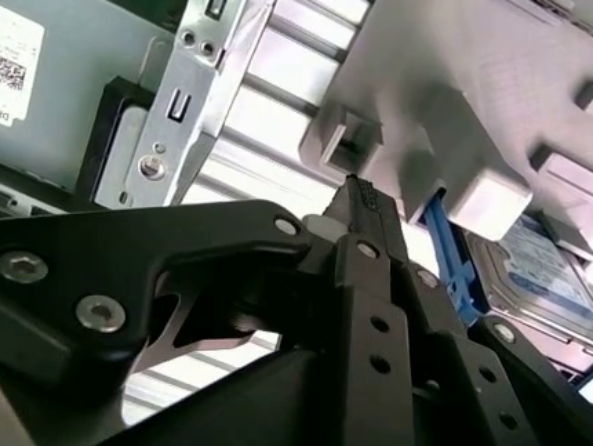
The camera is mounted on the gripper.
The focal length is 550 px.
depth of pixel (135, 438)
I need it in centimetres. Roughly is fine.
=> 6 cm
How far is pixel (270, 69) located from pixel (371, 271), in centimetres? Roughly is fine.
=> 27 cm
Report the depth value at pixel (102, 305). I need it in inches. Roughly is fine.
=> 3 in
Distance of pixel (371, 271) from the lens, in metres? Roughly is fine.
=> 0.11 m
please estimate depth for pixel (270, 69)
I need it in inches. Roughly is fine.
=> 14 in
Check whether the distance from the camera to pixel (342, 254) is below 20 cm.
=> Yes
